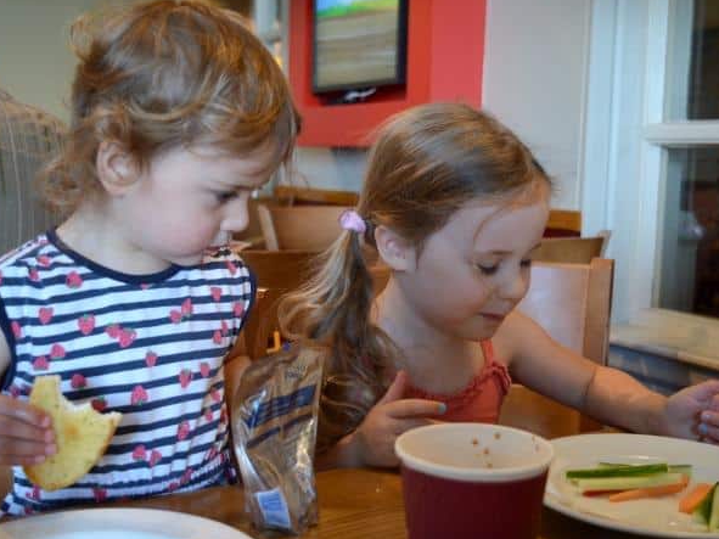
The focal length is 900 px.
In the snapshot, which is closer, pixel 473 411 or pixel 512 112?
pixel 473 411

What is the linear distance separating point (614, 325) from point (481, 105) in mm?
947

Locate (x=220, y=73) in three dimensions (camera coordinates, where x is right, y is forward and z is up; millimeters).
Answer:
(-132, 858, 187)

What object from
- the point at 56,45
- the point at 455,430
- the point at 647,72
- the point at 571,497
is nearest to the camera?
the point at 455,430

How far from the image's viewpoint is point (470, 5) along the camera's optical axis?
328cm

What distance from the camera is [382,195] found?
4.00 ft

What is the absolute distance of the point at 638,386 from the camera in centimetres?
123

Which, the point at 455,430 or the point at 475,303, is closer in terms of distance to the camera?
the point at 455,430

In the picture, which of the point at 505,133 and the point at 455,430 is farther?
the point at 505,133

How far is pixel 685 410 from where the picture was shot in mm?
1052

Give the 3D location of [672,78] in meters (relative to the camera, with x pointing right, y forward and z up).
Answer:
(0.92, 2.66, 0.56)

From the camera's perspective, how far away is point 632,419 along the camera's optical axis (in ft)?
3.90

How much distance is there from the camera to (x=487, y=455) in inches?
24.0

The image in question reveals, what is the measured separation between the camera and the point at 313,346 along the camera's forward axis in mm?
791

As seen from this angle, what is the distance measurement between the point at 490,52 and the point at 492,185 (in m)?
2.13

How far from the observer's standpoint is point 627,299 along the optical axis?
2.78 m

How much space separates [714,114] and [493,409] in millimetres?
1559

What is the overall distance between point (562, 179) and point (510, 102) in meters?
0.38

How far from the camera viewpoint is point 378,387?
1.18 meters

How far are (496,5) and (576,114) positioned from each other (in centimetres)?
56

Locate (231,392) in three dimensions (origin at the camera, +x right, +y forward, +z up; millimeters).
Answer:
(-145, 1021, -140)

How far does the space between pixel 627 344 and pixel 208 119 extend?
6.67 ft

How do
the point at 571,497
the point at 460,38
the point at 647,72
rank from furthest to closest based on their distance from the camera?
the point at 460,38, the point at 647,72, the point at 571,497
